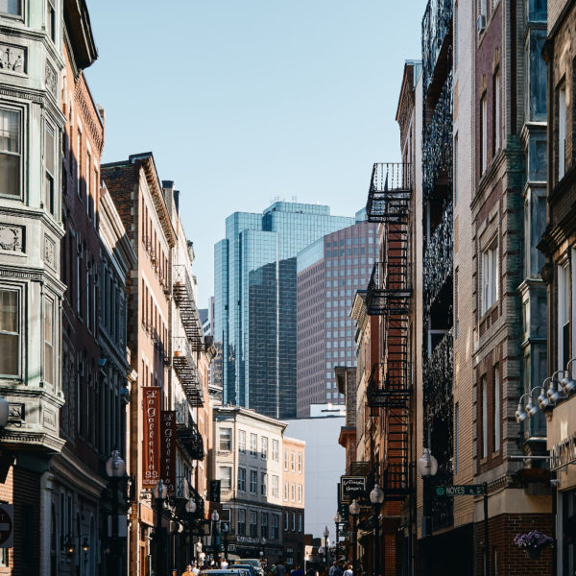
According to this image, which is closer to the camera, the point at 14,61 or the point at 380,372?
the point at 14,61

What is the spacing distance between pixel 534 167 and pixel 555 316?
5.51 meters

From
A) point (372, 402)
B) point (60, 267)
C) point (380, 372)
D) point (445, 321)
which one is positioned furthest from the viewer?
point (380, 372)

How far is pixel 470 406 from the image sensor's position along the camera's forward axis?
3325cm

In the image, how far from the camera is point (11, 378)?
1016 inches

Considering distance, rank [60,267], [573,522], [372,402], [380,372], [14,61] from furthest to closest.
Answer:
[380,372]
[372,402]
[60,267]
[14,61]
[573,522]

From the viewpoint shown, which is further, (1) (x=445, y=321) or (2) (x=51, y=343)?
(1) (x=445, y=321)

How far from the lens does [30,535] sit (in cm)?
2931

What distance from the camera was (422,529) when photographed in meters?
32.7

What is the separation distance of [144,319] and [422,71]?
57.0 ft

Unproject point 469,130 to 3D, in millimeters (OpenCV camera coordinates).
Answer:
(4901, -4254, 34406)

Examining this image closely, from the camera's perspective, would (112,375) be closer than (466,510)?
No

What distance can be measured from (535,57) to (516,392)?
7.18 meters

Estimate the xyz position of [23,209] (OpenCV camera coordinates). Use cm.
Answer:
(-550, -163, 2658)

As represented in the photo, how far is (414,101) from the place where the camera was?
174 feet

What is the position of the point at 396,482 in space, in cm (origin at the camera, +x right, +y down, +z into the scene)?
(465, 836, 5494)

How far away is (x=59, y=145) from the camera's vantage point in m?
29.1

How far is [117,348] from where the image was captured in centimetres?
4875

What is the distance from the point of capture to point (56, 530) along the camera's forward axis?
32.9 m

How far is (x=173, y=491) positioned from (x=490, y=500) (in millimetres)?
34918

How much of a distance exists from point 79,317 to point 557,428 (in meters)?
19.7

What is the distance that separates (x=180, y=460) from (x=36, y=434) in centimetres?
5287

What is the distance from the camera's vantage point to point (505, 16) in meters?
28.6
